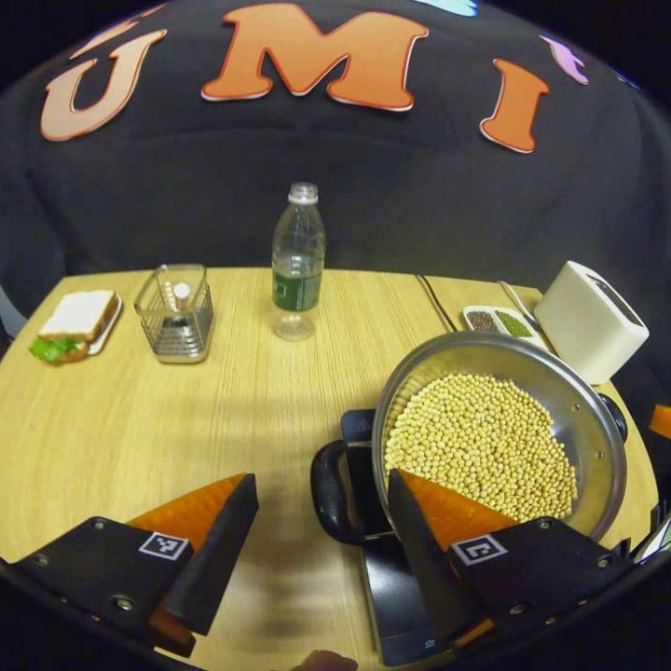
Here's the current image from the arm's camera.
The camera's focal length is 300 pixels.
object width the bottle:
58 mm
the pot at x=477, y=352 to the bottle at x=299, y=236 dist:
234 mm
